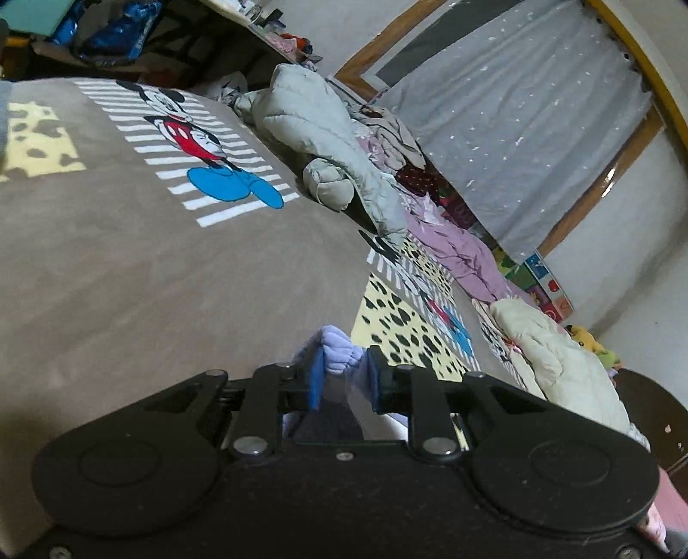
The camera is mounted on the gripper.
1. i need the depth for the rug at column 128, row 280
Depth: 170 mm.
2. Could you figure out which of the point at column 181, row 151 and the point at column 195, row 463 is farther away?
It's the point at column 181, row 151.
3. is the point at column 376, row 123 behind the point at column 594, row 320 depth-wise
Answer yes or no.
No.
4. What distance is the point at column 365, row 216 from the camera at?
Close to 711 mm.
